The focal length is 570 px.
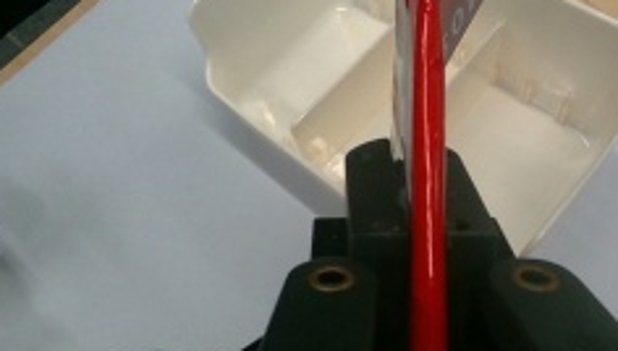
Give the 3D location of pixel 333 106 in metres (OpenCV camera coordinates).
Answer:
(0.015, -0.041, 0.333)

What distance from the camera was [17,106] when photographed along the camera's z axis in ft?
1.52

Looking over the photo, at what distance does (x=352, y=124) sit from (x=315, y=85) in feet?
0.18

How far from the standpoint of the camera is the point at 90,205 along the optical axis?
40.8 centimetres

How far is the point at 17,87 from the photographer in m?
0.47

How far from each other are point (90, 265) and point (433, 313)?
1.166 ft

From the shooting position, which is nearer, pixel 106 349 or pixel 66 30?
pixel 106 349

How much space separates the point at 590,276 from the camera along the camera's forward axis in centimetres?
30.5

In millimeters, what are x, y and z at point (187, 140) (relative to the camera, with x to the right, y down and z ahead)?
(-85, -25, 410)

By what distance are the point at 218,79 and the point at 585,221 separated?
24.2 cm

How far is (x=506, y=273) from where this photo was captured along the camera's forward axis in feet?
0.23

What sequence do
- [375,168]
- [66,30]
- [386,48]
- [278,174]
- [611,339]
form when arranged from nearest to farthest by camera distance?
[611,339] → [375,168] → [386,48] → [278,174] → [66,30]

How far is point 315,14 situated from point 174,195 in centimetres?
16.3

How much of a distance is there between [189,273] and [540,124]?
240 mm

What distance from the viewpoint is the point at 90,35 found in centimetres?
47.7

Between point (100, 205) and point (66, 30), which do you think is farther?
point (66, 30)

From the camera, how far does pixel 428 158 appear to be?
0.08 m

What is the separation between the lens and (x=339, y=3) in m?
0.42

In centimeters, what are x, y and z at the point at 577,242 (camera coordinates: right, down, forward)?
(15.3, 3.8, 31.4)

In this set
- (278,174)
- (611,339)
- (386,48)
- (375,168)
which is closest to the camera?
(611,339)

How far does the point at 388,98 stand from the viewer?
378 mm

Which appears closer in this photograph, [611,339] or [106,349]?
[611,339]

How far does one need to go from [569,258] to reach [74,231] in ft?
1.05
